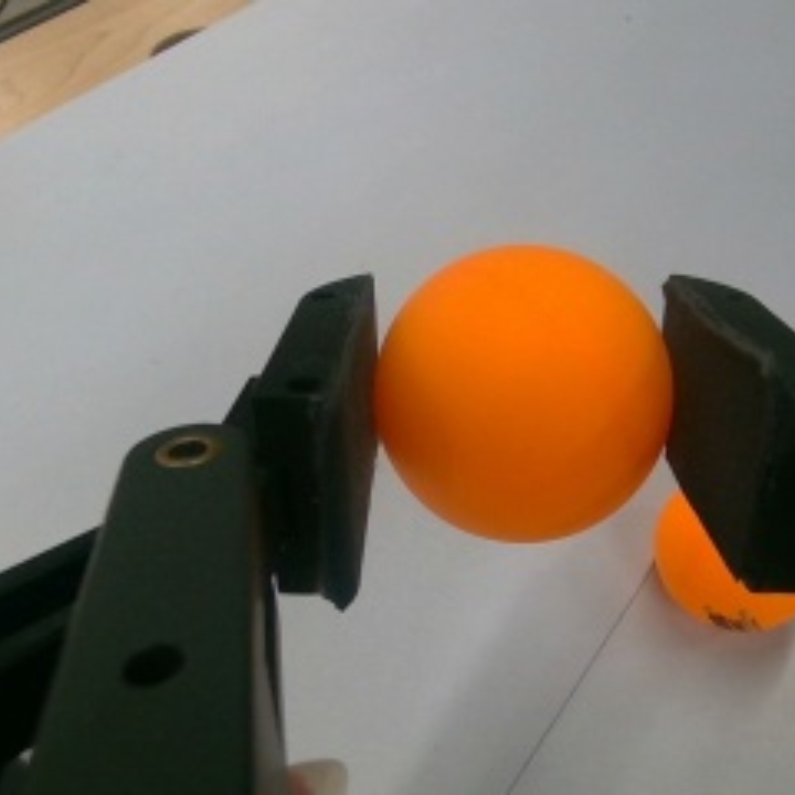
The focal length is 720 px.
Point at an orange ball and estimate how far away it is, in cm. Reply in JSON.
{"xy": [703, 587], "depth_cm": 16.6}
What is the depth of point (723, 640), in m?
0.187
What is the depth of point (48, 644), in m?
0.068
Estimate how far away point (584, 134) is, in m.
0.304
